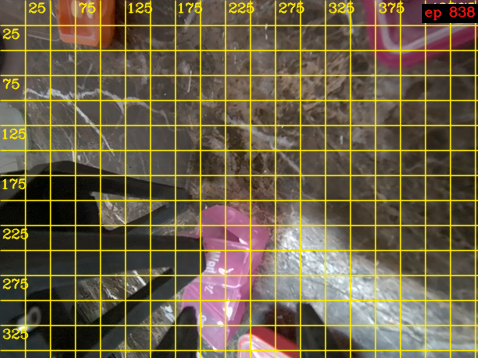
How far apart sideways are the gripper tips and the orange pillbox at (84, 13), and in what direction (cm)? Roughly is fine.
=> left 13 cm
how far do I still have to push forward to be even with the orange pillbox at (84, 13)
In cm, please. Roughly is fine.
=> approximately 15 cm
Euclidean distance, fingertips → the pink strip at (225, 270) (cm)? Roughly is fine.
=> approximately 4 cm
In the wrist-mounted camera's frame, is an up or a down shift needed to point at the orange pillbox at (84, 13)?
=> up
